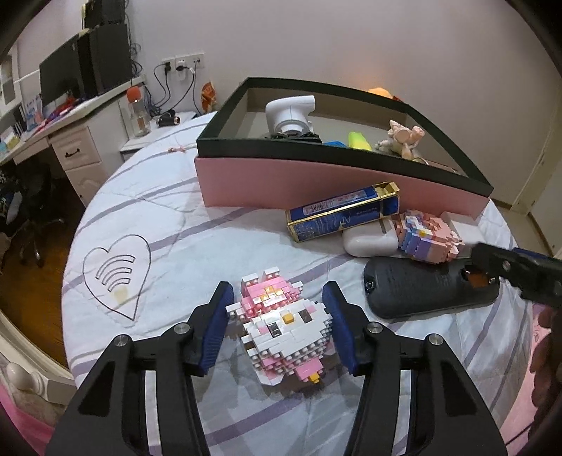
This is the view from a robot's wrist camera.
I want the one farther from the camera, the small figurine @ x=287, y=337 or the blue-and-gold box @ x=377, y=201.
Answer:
The blue-and-gold box.
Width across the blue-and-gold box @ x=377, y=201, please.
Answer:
Approximately 2.3 cm.
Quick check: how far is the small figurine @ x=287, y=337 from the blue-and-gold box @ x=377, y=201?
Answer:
Approximately 10.0 cm.
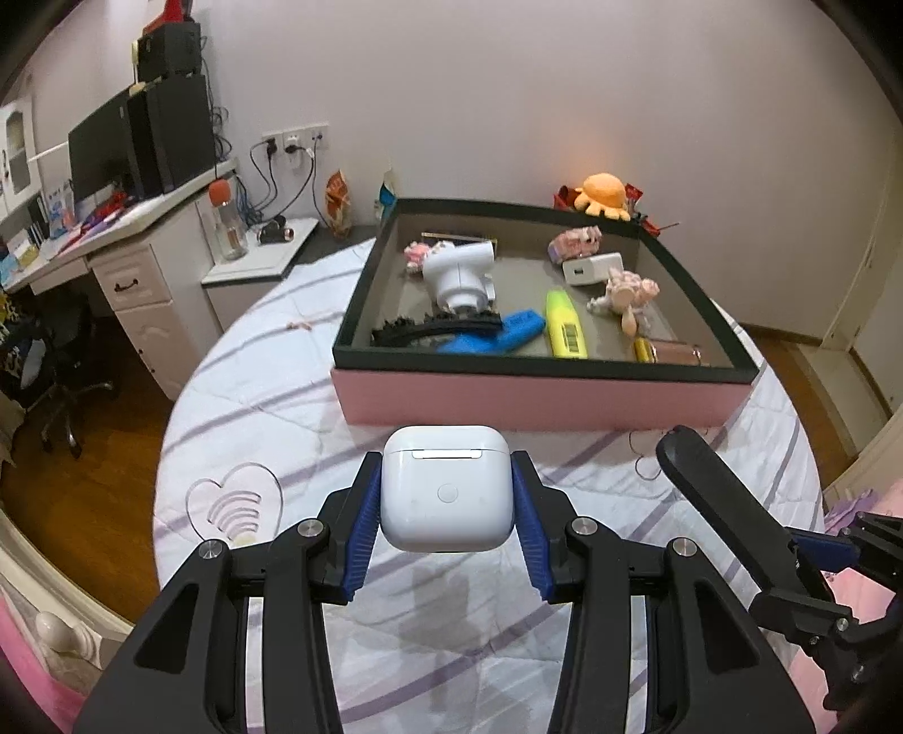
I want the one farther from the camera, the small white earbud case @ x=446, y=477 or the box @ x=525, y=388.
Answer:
The box.
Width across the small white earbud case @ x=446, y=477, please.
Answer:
Approximately 4.0 cm.
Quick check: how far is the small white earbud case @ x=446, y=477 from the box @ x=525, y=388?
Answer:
Approximately 9.1 cm.
